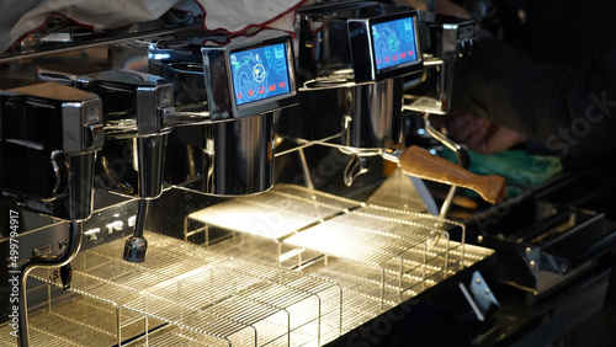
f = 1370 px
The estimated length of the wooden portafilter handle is 0.12 meters.
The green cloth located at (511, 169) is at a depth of 2.01 meters.
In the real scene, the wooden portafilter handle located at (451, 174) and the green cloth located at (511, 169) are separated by 0.50 meters, point to point.
